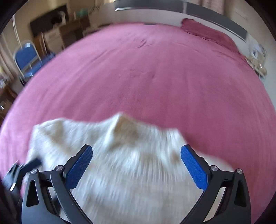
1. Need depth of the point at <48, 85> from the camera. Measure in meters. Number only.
0.303
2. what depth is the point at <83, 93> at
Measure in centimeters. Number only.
26.0
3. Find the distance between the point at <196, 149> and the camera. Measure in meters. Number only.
0.170
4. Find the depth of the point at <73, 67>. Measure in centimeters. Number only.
35.1
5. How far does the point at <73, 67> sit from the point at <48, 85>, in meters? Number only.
0.131
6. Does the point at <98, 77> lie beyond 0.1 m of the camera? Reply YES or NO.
YES
